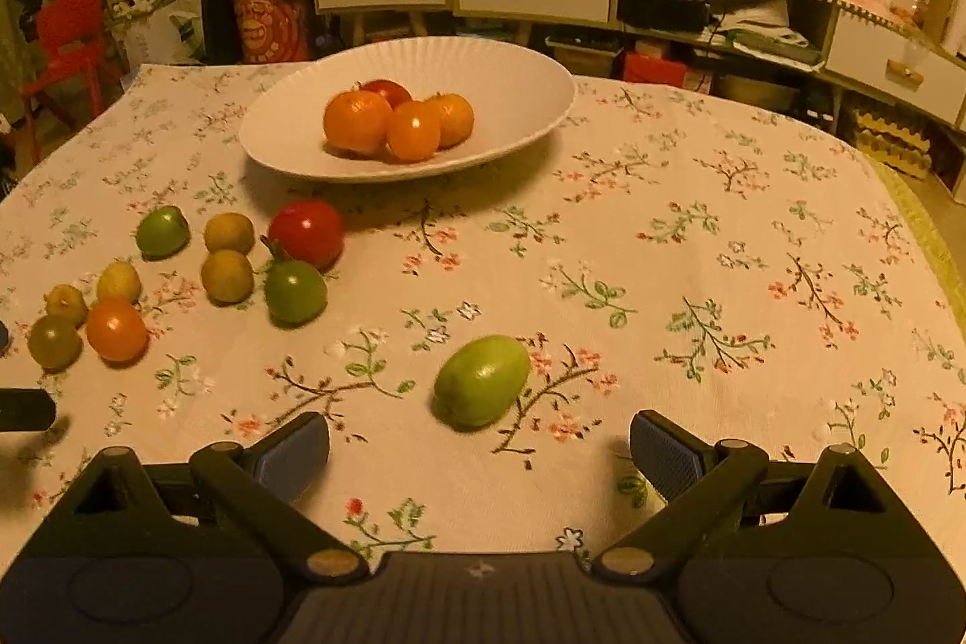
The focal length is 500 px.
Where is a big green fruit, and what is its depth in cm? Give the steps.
Location: (477, 384)
Edge pixels: (454, 353), (508, 408)
Apparent size = sqrt((508 - 454)^2 + (408 - 353)^2) = 77 px
Physical size: about 2.7 cm
Distance = focal length * physical size / apparent size = 500 * 2.7 / 77 = 17.5 cm
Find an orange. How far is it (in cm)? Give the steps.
Location: (414, 134)
Edge pixels: (387, 131), (440, 131)
Apparent size = 440 - 387 = 53 px
Physical size: about 3.0 cm
Distance = focal length * physical size / apparent size = 500 * 3.0 / 53 = 28.3 cm
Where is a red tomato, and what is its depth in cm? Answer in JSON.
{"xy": [309, 230], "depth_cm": 21.9}
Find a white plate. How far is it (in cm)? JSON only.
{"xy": [518, 91], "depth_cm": 31.8}
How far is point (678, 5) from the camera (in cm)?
92.1
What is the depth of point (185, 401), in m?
0.184
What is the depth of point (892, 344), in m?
0.186
